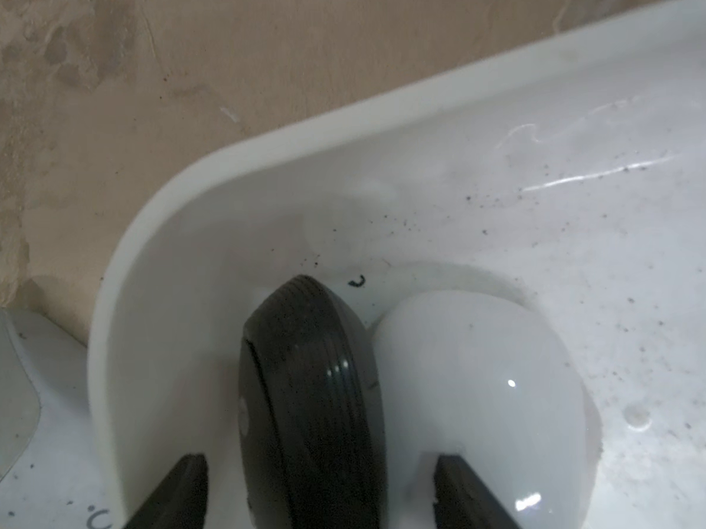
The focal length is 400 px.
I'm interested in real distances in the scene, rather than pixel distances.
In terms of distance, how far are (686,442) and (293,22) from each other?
158 mm

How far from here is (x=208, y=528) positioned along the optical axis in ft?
0.341

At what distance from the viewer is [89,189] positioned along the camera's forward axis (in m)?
0.153

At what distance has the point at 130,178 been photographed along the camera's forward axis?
0.484ft

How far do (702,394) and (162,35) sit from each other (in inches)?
7.62

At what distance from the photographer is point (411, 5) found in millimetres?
116

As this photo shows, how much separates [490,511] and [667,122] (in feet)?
0.309

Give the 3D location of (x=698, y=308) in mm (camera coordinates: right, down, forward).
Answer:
(86, 10, 106)

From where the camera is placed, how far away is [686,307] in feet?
0.349

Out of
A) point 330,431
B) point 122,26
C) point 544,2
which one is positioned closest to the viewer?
point 330,431

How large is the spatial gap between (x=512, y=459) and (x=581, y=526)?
48 millimetres

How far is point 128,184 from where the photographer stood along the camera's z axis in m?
0.148

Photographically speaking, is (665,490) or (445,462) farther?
(665,490)

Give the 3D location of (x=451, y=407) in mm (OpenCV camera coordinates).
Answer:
(22, 31, 95)

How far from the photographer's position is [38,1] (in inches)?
5.79

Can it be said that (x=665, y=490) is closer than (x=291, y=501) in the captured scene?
No

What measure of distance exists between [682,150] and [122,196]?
0.583 feet

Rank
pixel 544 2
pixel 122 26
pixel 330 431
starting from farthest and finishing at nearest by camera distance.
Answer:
pixel 122 26
pixel 544 2
pixel 330 431

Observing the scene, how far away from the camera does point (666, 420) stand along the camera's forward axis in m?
0.111

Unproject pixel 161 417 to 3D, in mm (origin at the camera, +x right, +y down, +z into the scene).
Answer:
(-47, 35, 94)

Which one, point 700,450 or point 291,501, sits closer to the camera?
point 291,501

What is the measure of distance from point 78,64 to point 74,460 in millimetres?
140

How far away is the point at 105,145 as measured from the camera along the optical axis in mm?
148
